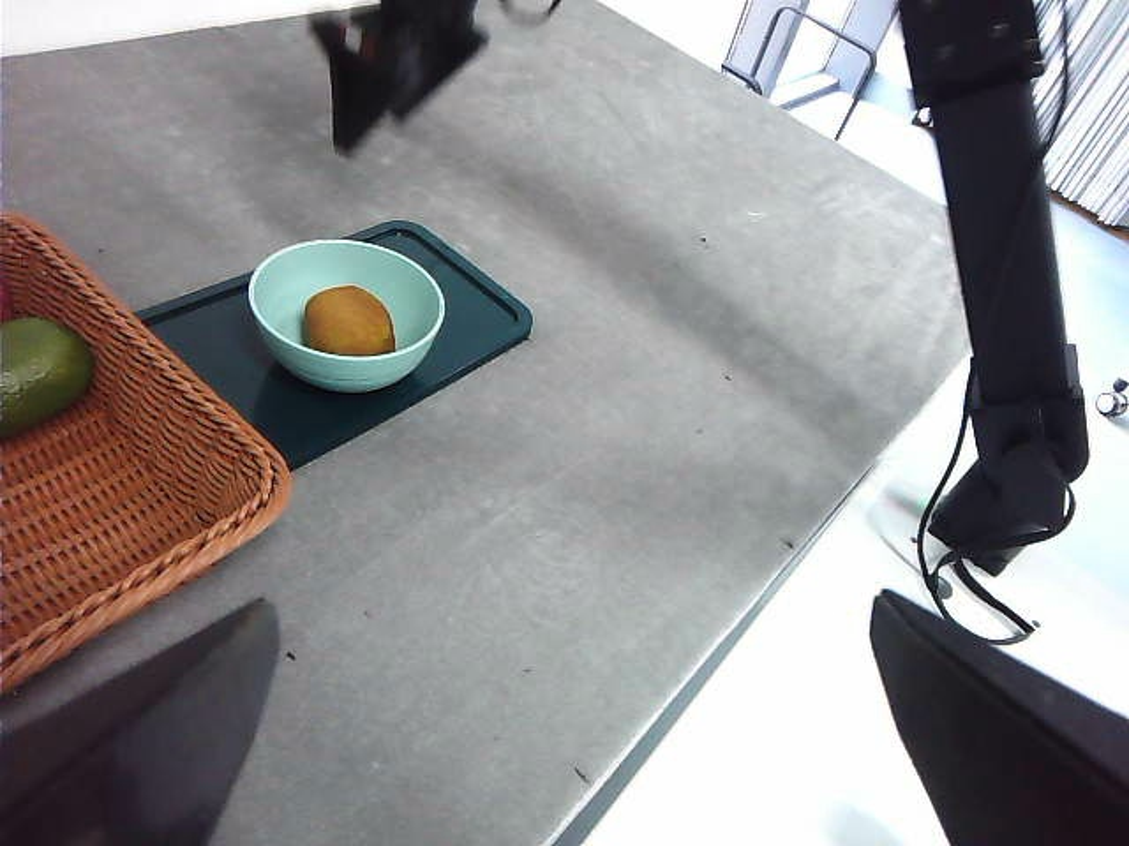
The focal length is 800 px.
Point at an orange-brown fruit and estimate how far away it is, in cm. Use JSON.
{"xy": [350, 323], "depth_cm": 51.6}
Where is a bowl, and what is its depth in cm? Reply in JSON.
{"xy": [380, 374], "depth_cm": 50.4}
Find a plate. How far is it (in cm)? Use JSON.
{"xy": [475, 319], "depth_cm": 62.1}
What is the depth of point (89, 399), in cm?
46.6
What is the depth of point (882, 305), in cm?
78.6
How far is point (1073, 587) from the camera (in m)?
0.578
